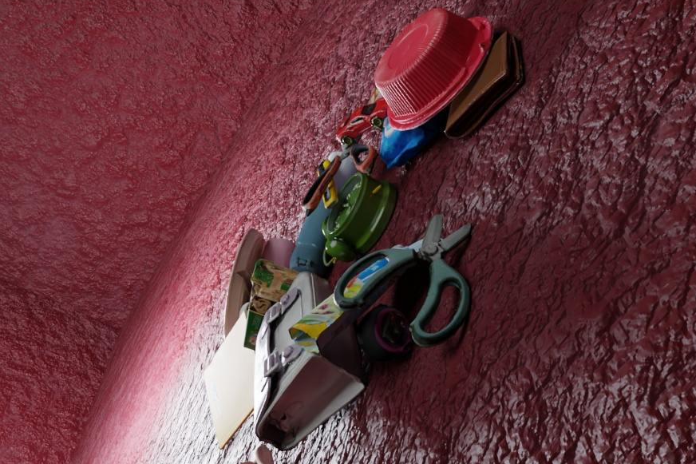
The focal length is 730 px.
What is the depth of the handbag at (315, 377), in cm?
93.5
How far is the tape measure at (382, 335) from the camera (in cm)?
79.6
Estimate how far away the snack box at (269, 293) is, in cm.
109.5
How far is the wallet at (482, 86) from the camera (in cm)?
91.6
